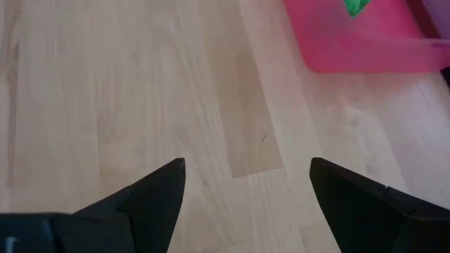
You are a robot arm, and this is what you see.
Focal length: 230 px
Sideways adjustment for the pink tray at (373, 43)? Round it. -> Roughly 11 cm to the right for the pink tray at (373, 43).
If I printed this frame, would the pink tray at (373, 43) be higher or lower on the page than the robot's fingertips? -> In the frame, the pink tray at (373, 43) appears higher than the robot's fingertips.
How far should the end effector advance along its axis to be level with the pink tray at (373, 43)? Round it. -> 10 cm more.
